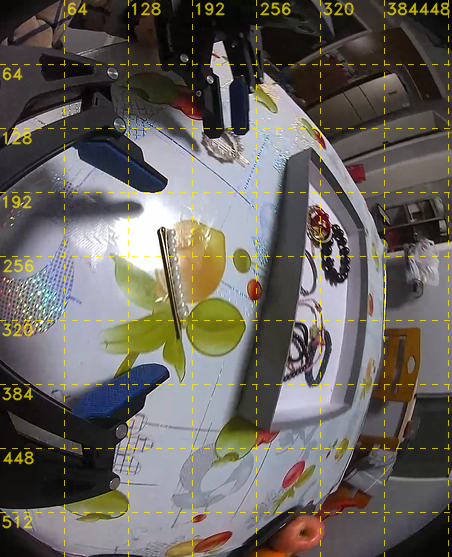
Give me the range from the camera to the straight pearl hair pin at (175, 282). about 5.1 inches
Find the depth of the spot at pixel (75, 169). about 3.7 inches
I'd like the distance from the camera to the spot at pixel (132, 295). about 4.5 inches
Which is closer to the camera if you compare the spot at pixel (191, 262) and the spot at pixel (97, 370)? the spot at pixel (97, 370)
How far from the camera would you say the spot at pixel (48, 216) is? about 3.4 inches
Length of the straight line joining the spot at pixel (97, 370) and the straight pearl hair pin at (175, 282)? about 2.8 inches
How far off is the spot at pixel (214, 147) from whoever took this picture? about 6.6 inches
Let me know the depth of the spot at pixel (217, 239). about 6.2 inches
